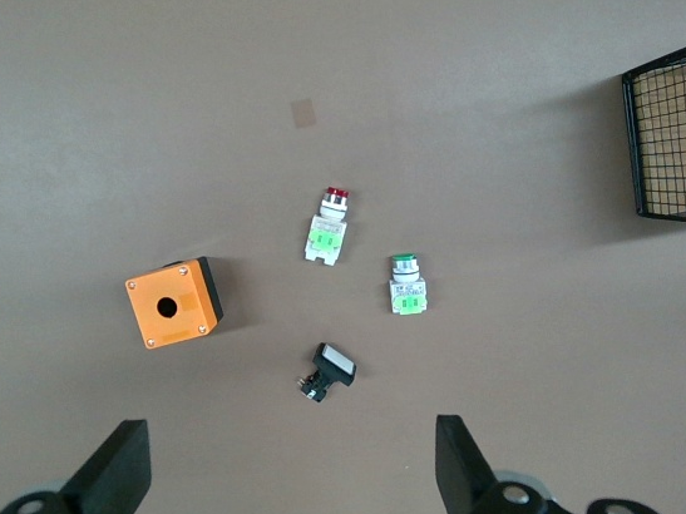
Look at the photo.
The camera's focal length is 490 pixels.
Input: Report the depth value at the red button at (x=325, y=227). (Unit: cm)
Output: 52.1 cm or so.
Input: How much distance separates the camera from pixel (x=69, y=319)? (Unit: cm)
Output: Looks like 56.6 cm.
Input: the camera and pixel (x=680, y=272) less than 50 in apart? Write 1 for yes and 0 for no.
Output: 1
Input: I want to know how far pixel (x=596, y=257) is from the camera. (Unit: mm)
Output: 550 mm or so.
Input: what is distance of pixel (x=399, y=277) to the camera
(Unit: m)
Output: Somewhere near 0.531 m.
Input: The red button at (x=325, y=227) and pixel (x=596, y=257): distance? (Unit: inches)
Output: They're about 12.0 in apart.
